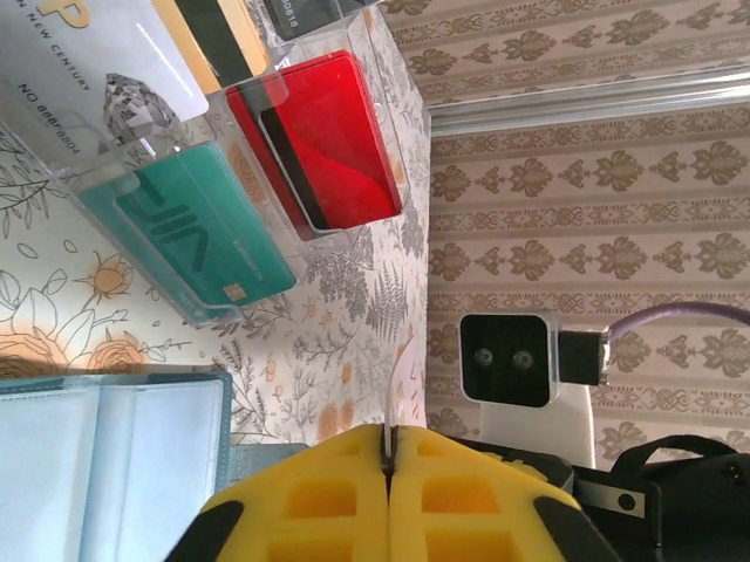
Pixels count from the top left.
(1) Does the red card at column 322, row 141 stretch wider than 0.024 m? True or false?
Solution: True
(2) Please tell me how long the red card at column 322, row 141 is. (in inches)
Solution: Probably 3.3 in.
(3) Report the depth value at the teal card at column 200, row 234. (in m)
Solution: 0.196 m, roughly.
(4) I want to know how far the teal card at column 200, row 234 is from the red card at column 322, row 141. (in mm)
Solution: Straight line: 67 mm.
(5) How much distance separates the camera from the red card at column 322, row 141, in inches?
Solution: I'd estimate 8.0 in.
